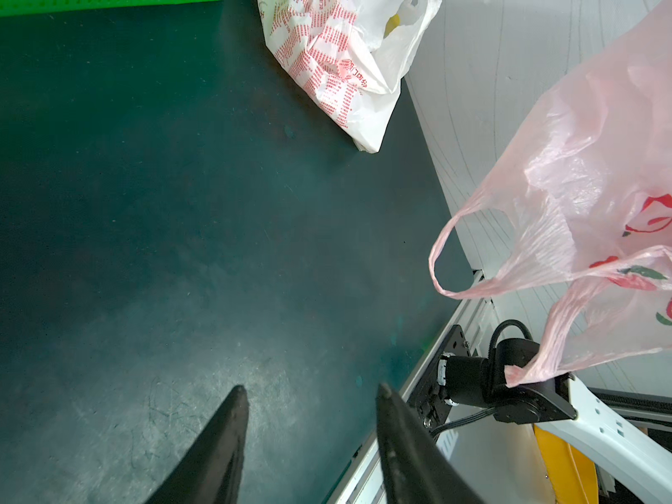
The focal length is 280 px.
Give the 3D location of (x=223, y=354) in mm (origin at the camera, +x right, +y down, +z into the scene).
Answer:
(-91, 77, 222)

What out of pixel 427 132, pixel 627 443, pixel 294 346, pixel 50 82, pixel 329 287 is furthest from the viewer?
pixel 427 132

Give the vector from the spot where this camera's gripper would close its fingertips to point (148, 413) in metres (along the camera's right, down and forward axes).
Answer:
(-0.117, 0.052, 0.083)

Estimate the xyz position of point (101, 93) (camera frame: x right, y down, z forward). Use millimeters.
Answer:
(-170, -107, 187)

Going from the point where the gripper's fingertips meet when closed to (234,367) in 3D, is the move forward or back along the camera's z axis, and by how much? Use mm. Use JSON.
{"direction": "forward", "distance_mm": 130}

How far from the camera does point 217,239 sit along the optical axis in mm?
234

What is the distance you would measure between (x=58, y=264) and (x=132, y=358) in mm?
71

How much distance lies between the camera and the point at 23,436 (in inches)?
5.42

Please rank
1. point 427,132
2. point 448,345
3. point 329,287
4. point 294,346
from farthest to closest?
point 427,132 → point 448,345 → point 329,287 → point 294,346

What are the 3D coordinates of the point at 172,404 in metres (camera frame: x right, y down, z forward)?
(-0.114, 0.099, 0.190)

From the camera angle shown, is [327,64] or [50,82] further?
[327,64]

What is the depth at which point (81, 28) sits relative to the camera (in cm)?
18.5

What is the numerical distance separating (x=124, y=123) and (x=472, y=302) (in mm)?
624

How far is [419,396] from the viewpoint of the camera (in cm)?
39.7

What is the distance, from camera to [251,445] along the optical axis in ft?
0.74

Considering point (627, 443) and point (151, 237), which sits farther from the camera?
point (627, 443)

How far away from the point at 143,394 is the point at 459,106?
2.207 ft

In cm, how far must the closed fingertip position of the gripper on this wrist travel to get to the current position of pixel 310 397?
19.9

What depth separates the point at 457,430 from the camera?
46.2 centimetres

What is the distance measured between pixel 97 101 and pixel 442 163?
0.62m

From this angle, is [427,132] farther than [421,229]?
Yes

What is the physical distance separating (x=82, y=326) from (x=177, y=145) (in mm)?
141

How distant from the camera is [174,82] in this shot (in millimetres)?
229

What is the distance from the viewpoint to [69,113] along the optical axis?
0.566 ft

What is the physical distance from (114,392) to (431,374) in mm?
390

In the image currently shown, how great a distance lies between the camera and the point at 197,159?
0.23m

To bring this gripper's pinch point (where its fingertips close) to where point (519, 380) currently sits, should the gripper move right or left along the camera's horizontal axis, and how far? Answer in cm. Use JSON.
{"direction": "right", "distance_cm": 20.7}
